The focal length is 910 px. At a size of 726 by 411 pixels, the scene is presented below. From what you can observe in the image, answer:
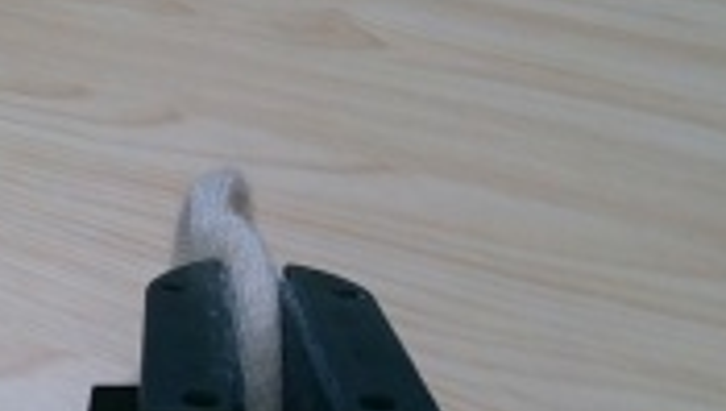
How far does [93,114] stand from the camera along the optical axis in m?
0.272

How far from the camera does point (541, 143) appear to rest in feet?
0.925

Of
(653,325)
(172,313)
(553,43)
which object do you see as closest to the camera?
(172,313)

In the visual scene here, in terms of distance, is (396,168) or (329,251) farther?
(396,168)

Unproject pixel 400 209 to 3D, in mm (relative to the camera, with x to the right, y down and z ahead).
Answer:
(9, 2, 253)

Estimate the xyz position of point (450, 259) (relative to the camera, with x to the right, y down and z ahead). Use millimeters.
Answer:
(21, 14, 241)

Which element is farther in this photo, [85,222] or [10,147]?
[10,147]

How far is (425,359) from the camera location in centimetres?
21.4

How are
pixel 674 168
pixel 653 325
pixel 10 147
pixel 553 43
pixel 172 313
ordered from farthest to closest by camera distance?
1. pixel 553 43
2. pixel 674 168
3. pixel 10 147
4. pixel 653 325
5. pixel 172 313

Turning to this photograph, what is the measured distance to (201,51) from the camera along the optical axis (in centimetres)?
30.2

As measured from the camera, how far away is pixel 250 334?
0.309 feet

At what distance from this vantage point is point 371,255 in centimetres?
23.8

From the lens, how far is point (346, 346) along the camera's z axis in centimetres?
8.4

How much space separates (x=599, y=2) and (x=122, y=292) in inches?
8.26

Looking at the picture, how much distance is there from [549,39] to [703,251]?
0.333 feet

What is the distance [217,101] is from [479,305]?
0.350 feet

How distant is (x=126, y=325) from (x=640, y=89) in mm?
182

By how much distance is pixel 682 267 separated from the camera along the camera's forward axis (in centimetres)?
24.8

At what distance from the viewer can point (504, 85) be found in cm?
30.2

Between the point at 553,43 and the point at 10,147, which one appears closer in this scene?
the point at 10,147

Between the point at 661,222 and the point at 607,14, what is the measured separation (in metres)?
0.106

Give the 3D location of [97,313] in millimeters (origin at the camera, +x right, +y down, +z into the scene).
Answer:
(-65, 26, 212)

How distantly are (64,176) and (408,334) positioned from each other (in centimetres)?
10.7
